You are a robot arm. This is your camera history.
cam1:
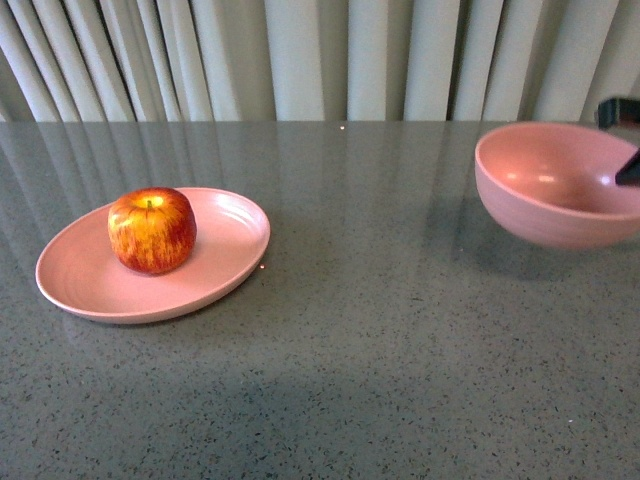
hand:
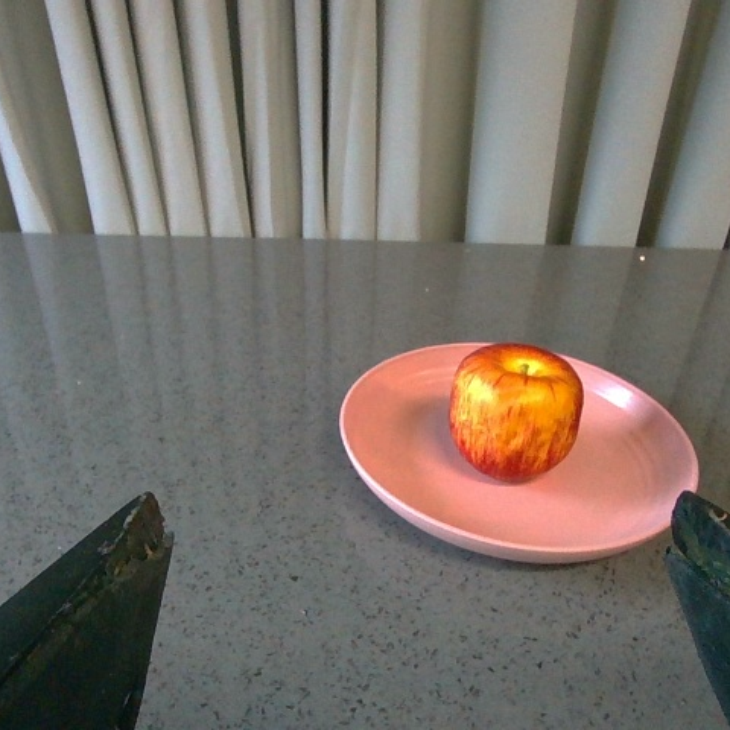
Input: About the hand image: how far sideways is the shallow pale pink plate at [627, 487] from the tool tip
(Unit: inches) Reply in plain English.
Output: That's 5.5 inches right.
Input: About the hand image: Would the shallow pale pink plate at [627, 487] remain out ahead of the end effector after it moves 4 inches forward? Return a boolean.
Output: true
